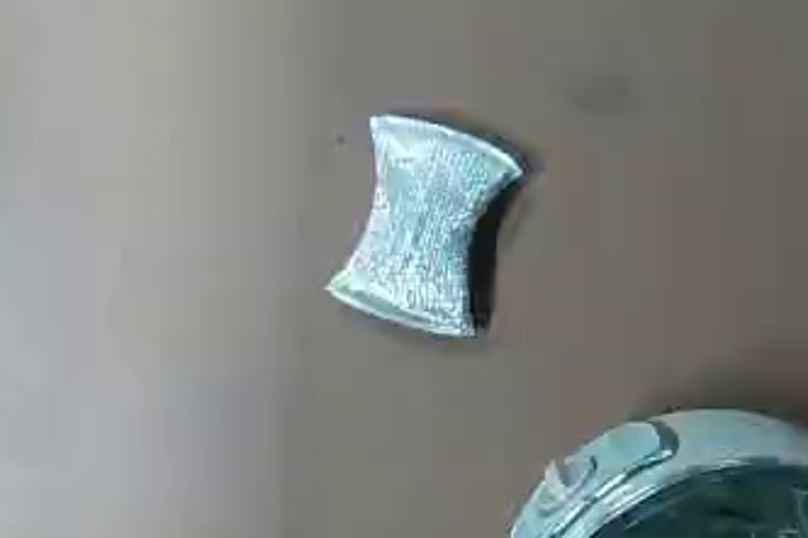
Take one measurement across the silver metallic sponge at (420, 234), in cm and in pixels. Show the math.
Physical size ≈ 12.0 cm
Endpoints: (395, 323), (451, 129)
Apparent size = sqrt((451 - 395)^2 + (323 - 129)^2) = 202 px
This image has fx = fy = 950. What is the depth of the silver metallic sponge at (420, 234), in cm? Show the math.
Depth = focal length * physical size / apparent size = 950 * 12.0 / 202 = 56.4 cm
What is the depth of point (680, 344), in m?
0.583
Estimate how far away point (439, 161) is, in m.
0.563
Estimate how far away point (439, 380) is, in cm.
59.5
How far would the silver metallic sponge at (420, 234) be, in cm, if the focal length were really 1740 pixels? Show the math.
Depth = focal length * physical size / apparent size = 1740 * 12.0 / 202 = 103.4 cm
